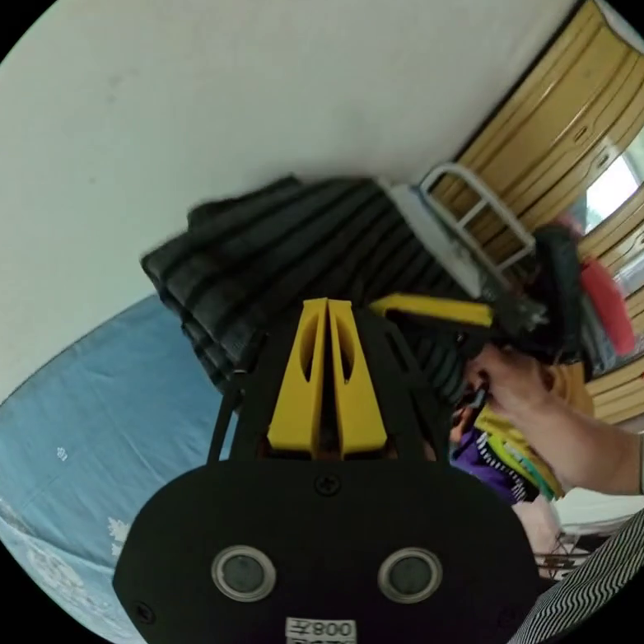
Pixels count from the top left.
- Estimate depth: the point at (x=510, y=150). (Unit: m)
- roughly 0.639 meters
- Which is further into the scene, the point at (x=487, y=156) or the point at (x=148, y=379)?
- the point at (x=487, y=156)
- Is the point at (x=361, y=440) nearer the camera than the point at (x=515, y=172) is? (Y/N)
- Y
